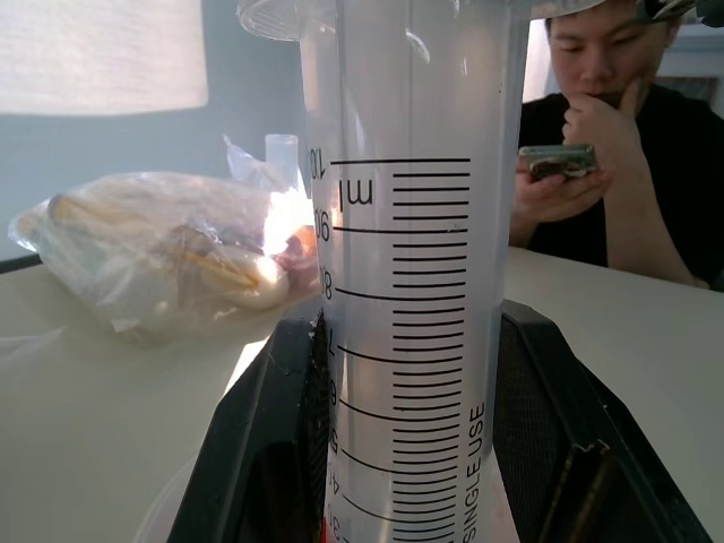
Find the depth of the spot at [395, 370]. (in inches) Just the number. 3.1
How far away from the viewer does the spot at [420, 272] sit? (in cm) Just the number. 7.3
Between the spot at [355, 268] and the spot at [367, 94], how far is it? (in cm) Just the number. 2.8
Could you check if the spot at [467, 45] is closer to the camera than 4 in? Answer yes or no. Yes.
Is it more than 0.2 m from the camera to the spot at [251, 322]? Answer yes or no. Yes.
